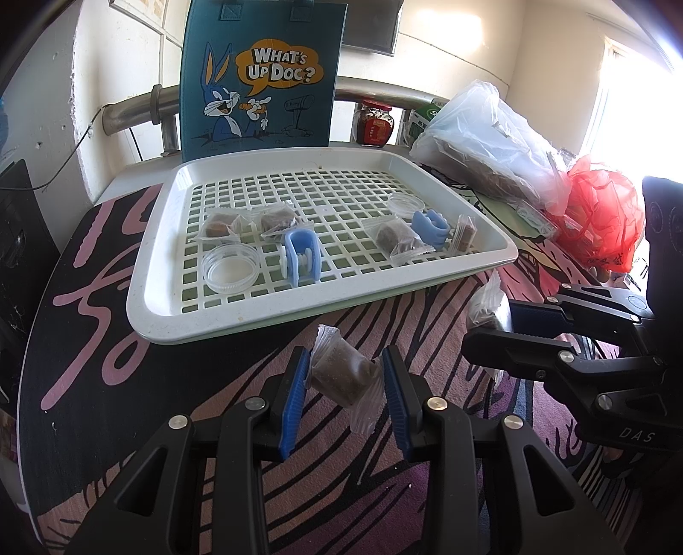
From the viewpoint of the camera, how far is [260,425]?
2.83 inches

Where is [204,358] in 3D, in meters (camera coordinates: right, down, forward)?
(-0.081, 0.043, 0.135)

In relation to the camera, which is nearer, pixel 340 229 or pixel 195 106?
pixel 340 229

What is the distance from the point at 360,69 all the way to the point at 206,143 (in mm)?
1461

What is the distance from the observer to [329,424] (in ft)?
0.40

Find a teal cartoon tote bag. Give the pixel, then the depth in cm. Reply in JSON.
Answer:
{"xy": [261, 77], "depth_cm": 30.1}

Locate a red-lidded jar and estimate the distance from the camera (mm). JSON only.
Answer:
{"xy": [375, 124], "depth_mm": 462}

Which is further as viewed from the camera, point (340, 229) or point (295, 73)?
point (295, 73)

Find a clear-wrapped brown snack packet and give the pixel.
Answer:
(341, 378)

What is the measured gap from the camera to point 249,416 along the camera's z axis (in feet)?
0.23

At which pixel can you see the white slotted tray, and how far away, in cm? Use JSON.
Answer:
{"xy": [161, 316], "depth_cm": 10.9}

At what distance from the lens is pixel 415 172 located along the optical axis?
31.9 cm

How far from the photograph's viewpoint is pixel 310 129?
389 mm

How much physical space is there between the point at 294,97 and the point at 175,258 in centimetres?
34.0

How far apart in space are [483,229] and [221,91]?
16.29 inches

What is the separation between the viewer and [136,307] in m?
0.11

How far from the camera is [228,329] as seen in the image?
11.5 cm

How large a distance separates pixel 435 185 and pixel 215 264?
26.1 cm

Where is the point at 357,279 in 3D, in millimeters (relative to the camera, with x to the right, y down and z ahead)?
(8, -4, 144)

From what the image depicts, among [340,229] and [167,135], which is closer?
[340,229]

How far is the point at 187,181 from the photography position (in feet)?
0.81
